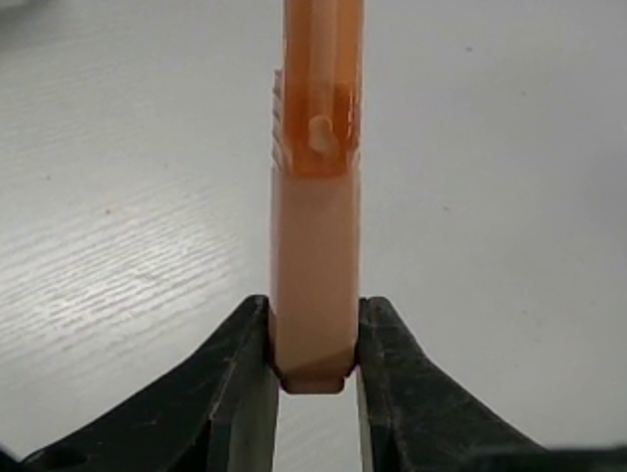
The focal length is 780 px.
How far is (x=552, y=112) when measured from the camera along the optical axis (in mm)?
489

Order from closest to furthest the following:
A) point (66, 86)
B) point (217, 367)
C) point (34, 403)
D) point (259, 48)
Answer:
point (217, 367)
point (34, 403)
point (66, 86)
point (259, 48)

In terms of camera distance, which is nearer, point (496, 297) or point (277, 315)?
point (277, 315)

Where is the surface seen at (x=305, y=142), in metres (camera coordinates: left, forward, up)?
(0.001, 0.113, 0.014)

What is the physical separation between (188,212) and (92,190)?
41 mm

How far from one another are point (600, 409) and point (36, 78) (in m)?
0.307

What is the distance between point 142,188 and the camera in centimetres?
33.4

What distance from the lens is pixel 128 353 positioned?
0.975 feet

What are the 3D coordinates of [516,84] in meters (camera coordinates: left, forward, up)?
(-0.129, 0.486, 0.096)

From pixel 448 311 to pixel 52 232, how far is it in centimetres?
18.3

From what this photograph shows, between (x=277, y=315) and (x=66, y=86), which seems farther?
(x=66, y=86)

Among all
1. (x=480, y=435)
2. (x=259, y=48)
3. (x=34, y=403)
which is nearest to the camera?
(x=480, y=435)

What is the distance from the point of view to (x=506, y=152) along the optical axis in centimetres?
44.9

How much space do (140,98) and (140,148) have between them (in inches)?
1.09

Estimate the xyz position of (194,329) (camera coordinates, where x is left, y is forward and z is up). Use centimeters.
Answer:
(4.7, 31.3, -3.7)

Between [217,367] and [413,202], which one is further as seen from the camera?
[413,202]

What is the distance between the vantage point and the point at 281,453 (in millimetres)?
99

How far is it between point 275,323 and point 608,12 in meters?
0.550

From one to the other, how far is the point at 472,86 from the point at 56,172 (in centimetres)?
25.6

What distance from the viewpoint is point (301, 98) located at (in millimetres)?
113

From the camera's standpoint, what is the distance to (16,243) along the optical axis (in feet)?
0.982

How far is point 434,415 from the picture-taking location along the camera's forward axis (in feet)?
0.287

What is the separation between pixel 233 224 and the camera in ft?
1.133
